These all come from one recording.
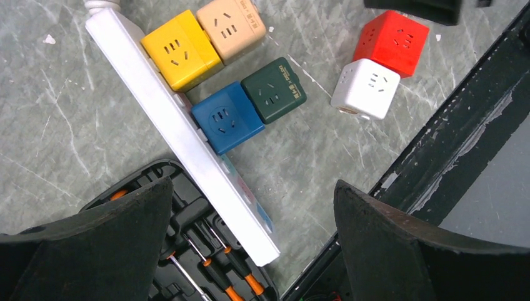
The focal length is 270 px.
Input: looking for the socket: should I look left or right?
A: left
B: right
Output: B
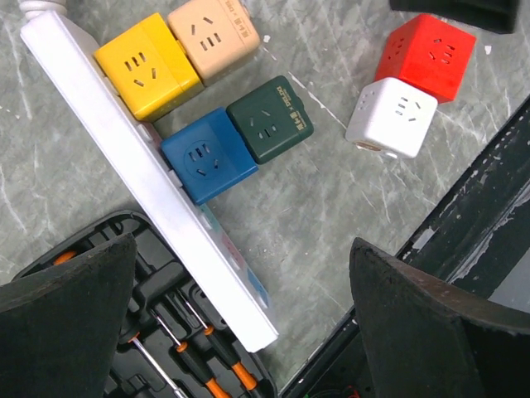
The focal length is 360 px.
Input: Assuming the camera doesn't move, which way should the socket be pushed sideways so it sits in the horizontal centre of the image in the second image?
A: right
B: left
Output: B
